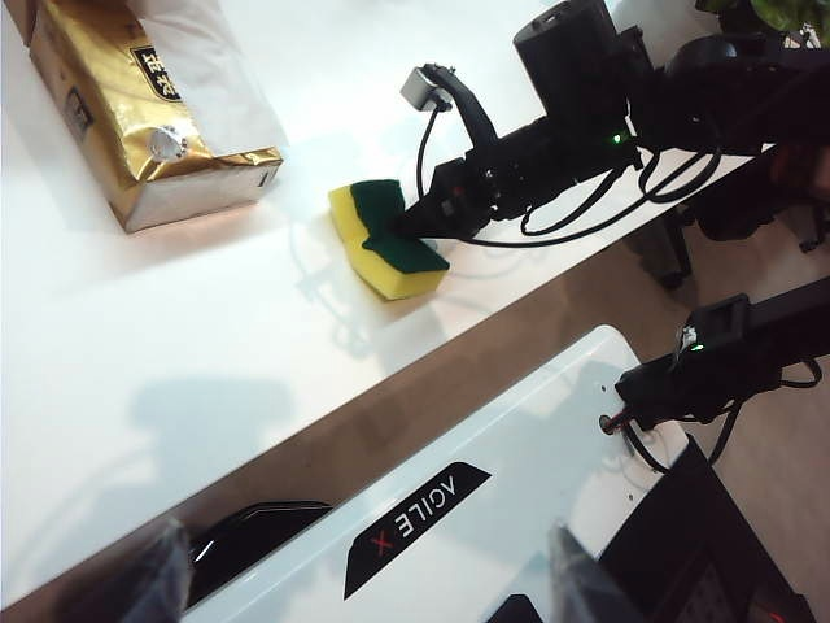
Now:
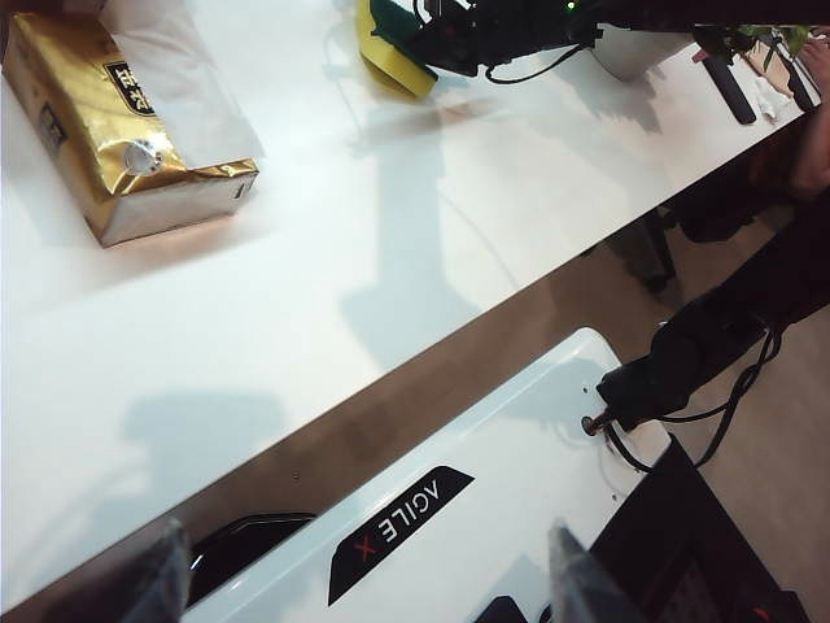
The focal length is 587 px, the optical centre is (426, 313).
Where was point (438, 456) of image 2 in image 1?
[453, 453]
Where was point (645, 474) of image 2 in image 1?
[662, 474]
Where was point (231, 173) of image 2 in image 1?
[256, 161]
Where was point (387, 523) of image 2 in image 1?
[403, 518]
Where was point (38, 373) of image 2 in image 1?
[60, 358]
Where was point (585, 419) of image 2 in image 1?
[603, 418]
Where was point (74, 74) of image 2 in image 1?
[101, 58]
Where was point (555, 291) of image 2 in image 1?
[570, 290]
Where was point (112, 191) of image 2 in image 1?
[137, 177]
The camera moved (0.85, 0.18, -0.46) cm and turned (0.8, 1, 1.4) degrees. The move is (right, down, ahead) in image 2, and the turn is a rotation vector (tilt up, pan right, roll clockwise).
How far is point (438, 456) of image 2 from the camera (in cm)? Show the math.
In image 1: (453, 453)
Lens distortion: small
Without the rotation = (453, 453) rotated by (-0.8, -1, -1.4) degrees = (446, 461)
Shift in x = 446 - 438 = 8 px, too small to triangulate
Depth by eye: about 46.9 cm
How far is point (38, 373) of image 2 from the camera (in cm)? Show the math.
In image 1: (60, 358)
Lens distortion: small
Without the rotation = (60, 358) rotated by (-0.8, -1, -1.4) degrees = (46, 376)
Shift in x = 46 - 38 = 8 px, too small to triangulate
Depth by eye: about 33.6 cm
